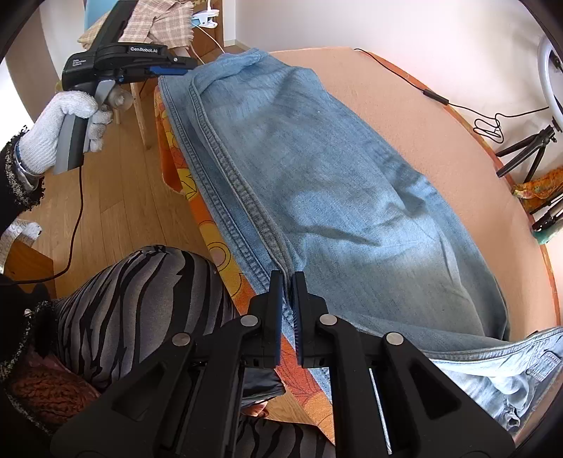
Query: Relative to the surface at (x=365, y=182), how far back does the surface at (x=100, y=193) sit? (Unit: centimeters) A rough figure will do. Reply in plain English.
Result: Around 50cm, I think.
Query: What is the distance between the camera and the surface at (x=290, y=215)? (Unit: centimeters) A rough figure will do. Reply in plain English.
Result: 16cm or so.
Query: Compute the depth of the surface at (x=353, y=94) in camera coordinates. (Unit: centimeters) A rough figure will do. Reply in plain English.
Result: Estimated at 32cm.
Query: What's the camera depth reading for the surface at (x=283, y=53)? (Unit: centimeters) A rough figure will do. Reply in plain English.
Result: Its depth is about 39cm.
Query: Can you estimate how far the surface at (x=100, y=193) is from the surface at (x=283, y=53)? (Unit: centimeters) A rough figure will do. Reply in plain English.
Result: roughly 88cm
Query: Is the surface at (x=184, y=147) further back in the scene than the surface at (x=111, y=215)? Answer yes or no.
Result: no
